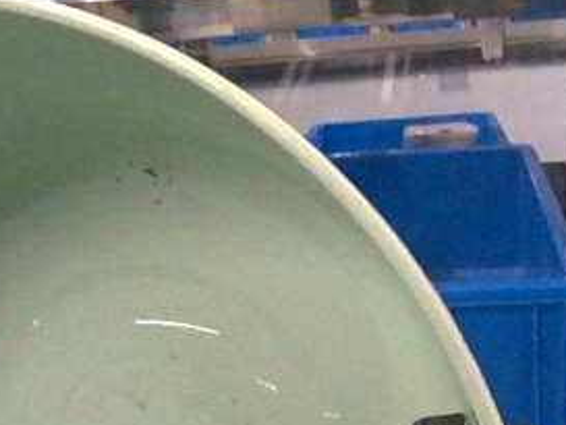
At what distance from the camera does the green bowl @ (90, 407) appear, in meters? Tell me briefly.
In this image, the depth of the green bowl @ (90, 407) is roughly 0.124 m.
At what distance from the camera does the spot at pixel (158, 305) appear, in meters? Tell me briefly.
In this image, the depth of the spot at pixel (158, 305) is roughly 0.119 m.
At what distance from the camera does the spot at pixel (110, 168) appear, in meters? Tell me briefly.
In this image, the depth of the spot at pixel (110, 168) is roughly 0.111 m.
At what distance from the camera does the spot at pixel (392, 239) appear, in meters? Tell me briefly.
In this image, the depth of the spot at pixel (392, 239) is roughly 0.078 m.
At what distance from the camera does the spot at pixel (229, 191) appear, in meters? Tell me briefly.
In this image, the depth of the spot at pixel (229, 191) is roughly 0.105 m.
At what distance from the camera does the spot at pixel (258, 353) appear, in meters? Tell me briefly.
In this image, the depth of the spot at pixel (258, 353) is roughly 0.113 m.
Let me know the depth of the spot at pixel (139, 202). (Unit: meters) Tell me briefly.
In this image, the depth of the spot at pixel (139, 202) is roughly 0.114 m.
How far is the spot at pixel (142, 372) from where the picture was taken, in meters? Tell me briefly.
The spot at pixel (142, 372) is at a depth of 0.121 m.
